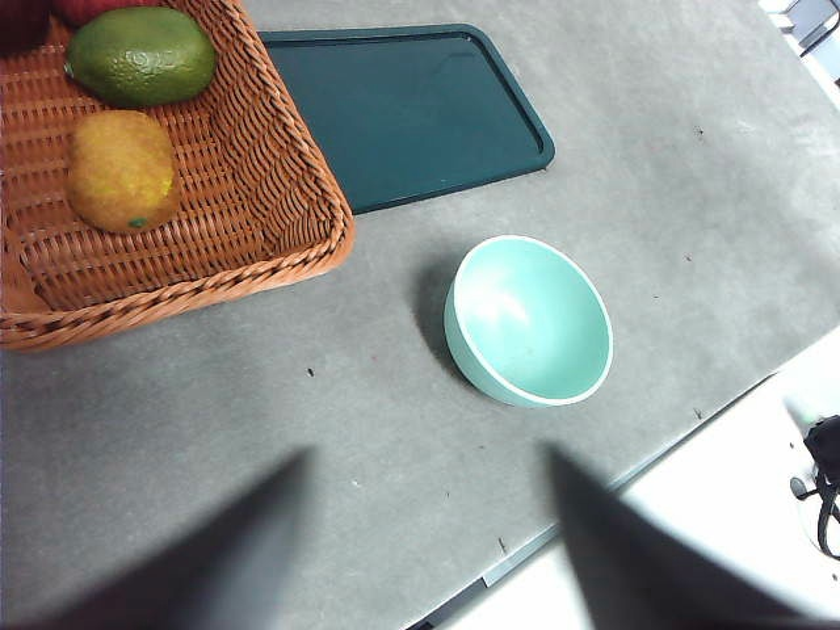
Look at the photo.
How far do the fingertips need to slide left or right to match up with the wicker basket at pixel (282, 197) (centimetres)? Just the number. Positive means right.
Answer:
-9.2
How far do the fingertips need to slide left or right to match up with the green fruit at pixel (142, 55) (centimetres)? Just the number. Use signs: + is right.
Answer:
-16.5
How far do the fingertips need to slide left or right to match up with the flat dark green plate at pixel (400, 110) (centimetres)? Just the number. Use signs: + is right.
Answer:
-2.5
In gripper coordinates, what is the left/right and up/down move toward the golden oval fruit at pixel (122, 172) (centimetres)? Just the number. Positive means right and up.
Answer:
[-15.8, 3.3]
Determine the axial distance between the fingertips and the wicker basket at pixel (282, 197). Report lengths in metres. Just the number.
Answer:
0.265
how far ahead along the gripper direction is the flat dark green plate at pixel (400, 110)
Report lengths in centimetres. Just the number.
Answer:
41.3
